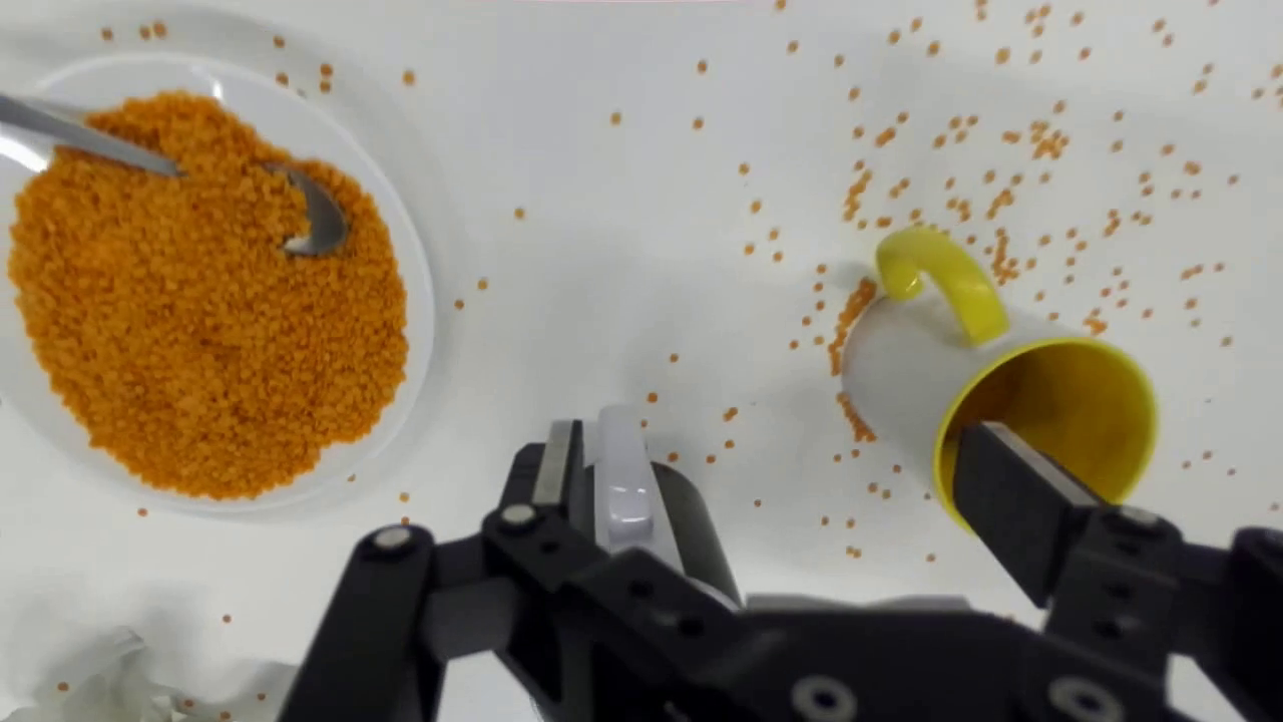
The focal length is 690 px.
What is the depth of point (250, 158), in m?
0.27
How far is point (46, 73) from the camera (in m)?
0.27
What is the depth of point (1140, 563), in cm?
9.9
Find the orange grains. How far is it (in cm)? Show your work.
Position in the image: (201, 321)
Edges: (52, 390), (360, 188)
Size in the image = √((360 - 52)² + (390 - 188)²) = 368 px
Actual size ≈ 16.1 cm
Distance from the camera = focal length · actual size / size in the image = 690 · 16.1 / 368 = 30.2 cm
